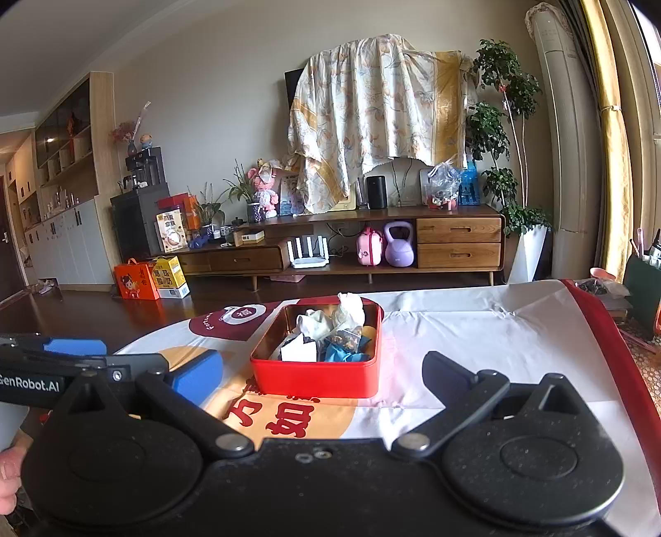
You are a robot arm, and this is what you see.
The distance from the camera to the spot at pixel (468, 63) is 138.9 centimetres.
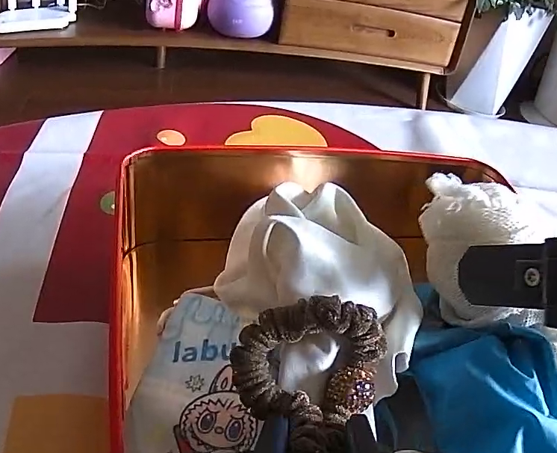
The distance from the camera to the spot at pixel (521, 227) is 17.5 centimetres.
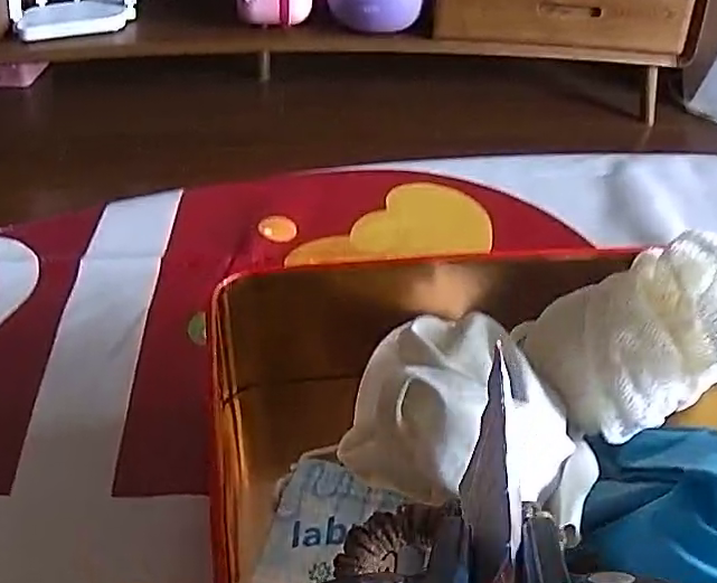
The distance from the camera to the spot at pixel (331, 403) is 30.9 centimetres.
